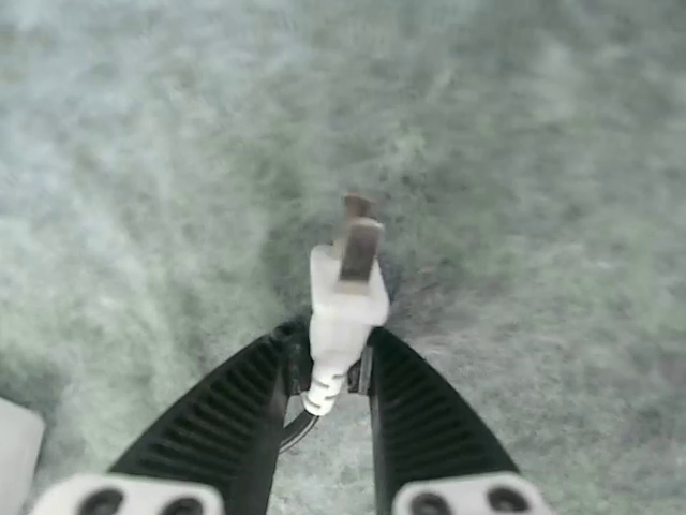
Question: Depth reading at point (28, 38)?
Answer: I'd estimate 0.091 m.

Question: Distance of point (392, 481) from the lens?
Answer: Looks like 0.081 m.

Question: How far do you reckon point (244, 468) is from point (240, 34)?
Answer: roughly 0.077 m

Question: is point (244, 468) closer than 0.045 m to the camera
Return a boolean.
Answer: False

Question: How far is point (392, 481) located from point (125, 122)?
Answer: About 0.085 m apart.

